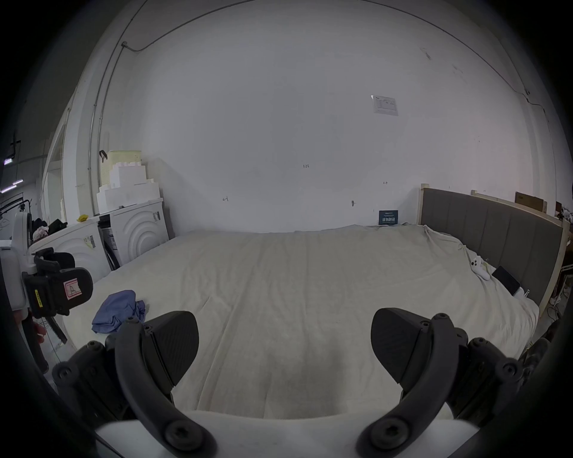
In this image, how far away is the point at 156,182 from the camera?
1.312 meters

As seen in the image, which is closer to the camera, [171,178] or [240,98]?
[240,98]

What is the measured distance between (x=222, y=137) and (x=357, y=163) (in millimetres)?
1068

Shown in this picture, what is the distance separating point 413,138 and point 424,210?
59.4cm

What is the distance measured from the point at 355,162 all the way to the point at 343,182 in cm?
18.1

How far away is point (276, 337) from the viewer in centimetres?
36.9

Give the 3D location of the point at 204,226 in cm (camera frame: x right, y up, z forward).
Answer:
(-71.7, 2.4, 138.1)

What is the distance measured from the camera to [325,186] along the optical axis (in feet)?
3.938

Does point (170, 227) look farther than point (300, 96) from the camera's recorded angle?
Yes

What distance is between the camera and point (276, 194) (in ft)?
4.103

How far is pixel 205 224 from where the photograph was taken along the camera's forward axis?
54.13 inches

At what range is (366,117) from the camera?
101.8 cm

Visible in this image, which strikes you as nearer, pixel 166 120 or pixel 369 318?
pixel 369 318

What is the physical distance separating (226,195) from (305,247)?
78.7 centimetres

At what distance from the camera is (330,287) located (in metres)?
0.551

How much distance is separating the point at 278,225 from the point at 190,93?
1469 mm

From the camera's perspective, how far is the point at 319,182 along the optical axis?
119.8cm

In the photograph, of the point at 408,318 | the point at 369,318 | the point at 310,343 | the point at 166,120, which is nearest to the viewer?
the point at 408,318

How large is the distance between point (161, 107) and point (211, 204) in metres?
1.205

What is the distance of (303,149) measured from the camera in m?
1.142

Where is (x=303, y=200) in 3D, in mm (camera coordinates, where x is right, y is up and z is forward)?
(128, 215, 1244)

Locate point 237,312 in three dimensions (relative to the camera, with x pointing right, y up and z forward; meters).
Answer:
(-0.147, -0.248, 0.459)

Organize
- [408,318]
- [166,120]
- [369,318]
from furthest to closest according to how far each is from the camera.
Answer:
[166,120], [369,318], [408,318]
